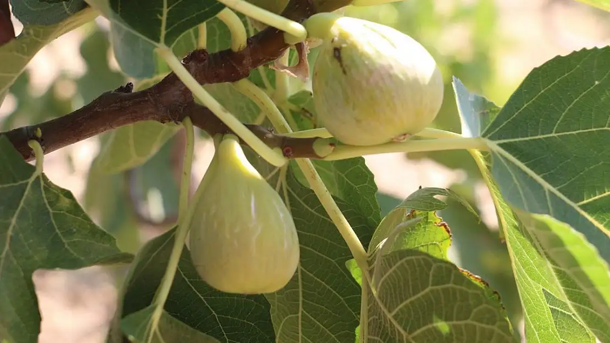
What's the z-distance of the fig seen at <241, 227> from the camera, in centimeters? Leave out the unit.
32.4

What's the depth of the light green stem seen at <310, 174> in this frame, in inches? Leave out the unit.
15.1

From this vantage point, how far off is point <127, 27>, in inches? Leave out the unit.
12.6

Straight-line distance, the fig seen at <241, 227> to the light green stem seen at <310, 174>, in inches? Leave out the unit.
2.7

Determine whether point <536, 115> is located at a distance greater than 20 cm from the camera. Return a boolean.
true

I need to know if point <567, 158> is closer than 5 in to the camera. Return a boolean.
false

